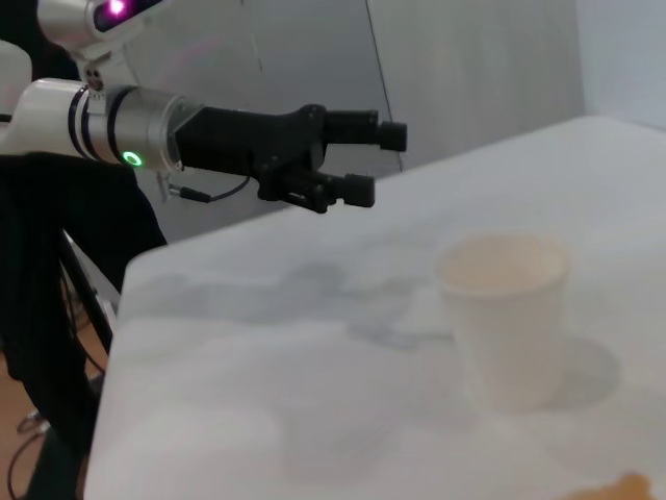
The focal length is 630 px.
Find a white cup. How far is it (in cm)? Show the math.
Position in the image: (501, 280)
Endpoints: (504, 234), (504, 410)
Apparent span = 410 - 234 = 176 px
Actual span ~ 10.3 cm
Depth = focal length * actual span / apparent span = 630 * 10.3 / 176 = 36.9 cm
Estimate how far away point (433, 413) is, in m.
0.380
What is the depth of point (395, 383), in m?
0.413
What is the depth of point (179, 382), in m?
0.473
